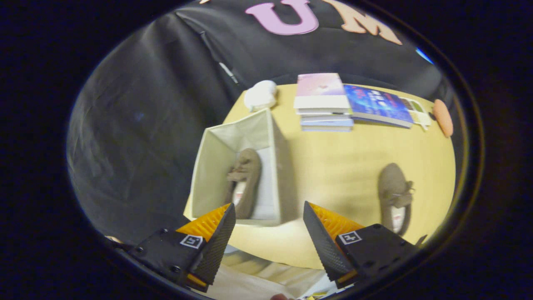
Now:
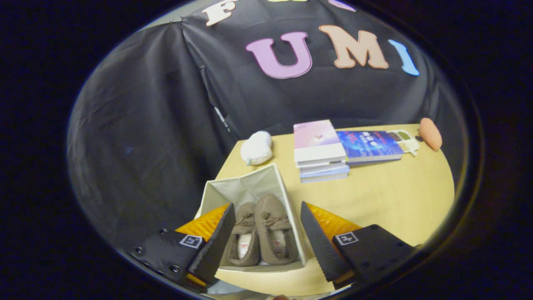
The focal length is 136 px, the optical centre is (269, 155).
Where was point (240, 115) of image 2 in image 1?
[246, 67]
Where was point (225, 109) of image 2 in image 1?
[231, 63]
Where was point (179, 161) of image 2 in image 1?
[185, 116]
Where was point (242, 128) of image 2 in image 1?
[248, 78]
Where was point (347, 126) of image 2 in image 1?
[357, 82]
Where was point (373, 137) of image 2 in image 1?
[383, 98]
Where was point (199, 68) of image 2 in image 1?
[199, 34]
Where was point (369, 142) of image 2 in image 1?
[378, 101]
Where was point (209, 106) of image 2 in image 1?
[213, 62]
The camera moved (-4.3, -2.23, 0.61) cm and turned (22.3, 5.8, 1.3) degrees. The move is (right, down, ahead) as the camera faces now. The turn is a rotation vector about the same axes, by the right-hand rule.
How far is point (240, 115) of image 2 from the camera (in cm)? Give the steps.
Same point in image 1: (246, 67)
Lens distortion: too large to triangulate
Depth ≈ 82.4 cm
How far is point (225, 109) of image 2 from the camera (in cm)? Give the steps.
Same point in image 1: (231, 63)
Lens distortion: too large to triangulate
Depth ≈ 80.4 cm
